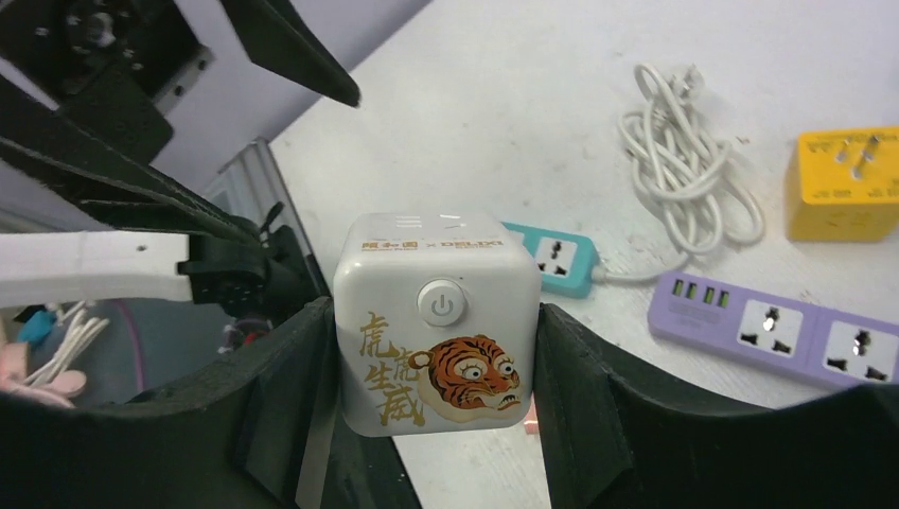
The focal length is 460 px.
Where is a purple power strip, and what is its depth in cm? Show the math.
Position in the image: (828, 347)
Edge pixels: (768, 369), (785, 298)
Apparent span = √((785 - 768)² + (369 - 298)²) = 73 px
True span ≈ 5.2 cm
Depth = focal length × true span / apparent span = 460 × 5.2 / 73 = 32.8 cm
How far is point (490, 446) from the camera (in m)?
0.400
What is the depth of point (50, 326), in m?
0.761
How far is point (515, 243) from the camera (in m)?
0.132
